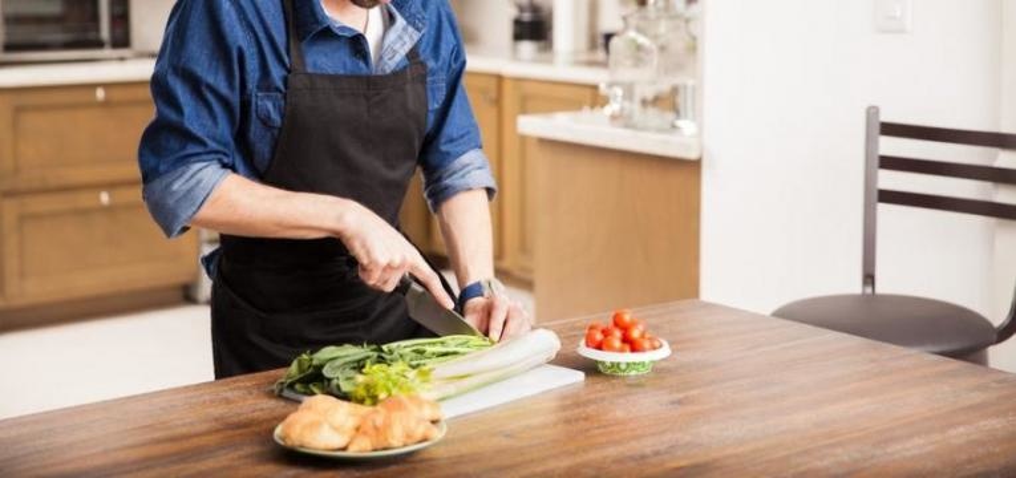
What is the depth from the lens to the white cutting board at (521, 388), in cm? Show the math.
Edge pixels: (441, 409), (579, 370)
Physical size across the view ≈ 17.9 cm
Size in the image = √((579 − 441)² + (409 − 370)²) = 143 px
Focal length ≈ 1560 px
Distance from the camera = focal length × physical size ÷ size in the image = 1560 × 17.9 ÷ 143 = 195.3 cm
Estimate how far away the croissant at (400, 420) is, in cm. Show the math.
Edge pixels: (354, 433), (443, 419)
Physical size across the view ≈ 9.6 cm
Size in the image = √((443 − 354)² + (433 − 419)²) = 90 px
Distance from the camera = focal length × physical size ÷ size in the image = 1560 × 9.6 ÷ 90 = 166.4 cm
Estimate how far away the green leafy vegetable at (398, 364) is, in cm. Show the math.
Edge pixels: (292, 362), (492, 345)
Physical size across the view ≈ 24.5 cm
Size in the image = √((492 − 292)² + (362 − 345)²) = 201 px
Distance from the camera = focal length × physical size ÷ size in the image = 1560 × 24.5 ÷ 201 = 190.1 cm
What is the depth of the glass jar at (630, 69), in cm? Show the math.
Edge pixels: (632, 12), (620, 124)
Physical size across the view ≈ 28.3 cm
Size in the image = √((632 − 620)² + (124 − 12)²) = 113 px
Distance from the camera = focal length × physical size ÷ size in the image = 1560 × 28.3 ÷ 113 = 390.7 cm
